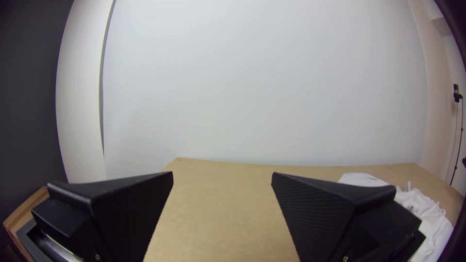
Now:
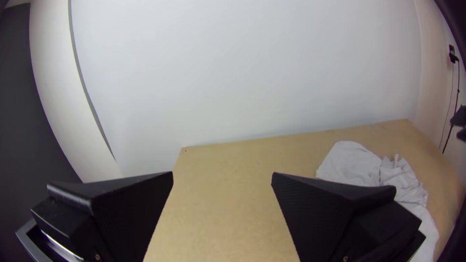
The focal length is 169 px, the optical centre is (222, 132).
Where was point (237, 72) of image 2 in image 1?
[251, 88]
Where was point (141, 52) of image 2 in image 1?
[165, 51]
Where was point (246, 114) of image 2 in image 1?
[252, 135]
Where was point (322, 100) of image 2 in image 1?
[331, 132]
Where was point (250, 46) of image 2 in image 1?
[267, 65]
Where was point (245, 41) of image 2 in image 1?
[263, 61]
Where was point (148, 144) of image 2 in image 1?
[142, 147]
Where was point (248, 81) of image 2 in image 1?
[260, 100]
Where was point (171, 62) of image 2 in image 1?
[190, 66]
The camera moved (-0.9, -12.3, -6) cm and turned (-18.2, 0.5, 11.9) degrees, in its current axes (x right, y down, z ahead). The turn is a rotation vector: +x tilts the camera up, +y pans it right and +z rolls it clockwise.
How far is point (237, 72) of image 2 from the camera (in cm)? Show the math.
In image 1: (251, 88)
Lens distortion: small
Without the rotation = (251, 88) rotated by (18.2, -0.5, -11.9) degrees = (237, 18)
Disparity in y = 18 - 72 = -54 px
Pixels from centre = 18 - 132 = -114 px
Depth = (focal length * move down - pixels from centre * move ahead) / disparity = (169 * (-12.3) - (-114) * (-6)) / (-54) = (-2078.7 - 684) / (-54) = -2762.7 / (-54) = 51.2 cm
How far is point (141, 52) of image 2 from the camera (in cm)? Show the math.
In image 1: (165, 51)
Lens distortion: too large to triangulate
Depth by eye: about 48.4 cm
